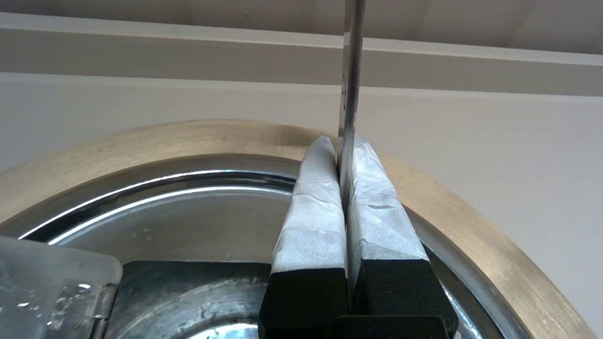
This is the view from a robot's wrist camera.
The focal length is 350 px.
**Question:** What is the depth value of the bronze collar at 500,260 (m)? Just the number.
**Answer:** 0.165

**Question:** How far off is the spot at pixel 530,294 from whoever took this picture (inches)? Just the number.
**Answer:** 6.1

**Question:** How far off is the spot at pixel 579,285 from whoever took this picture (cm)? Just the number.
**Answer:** 17.0

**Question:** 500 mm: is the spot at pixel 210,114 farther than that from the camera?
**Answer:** No

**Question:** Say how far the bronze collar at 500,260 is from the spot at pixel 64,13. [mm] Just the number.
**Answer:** 284

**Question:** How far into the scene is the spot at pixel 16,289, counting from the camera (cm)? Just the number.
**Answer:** 11.6

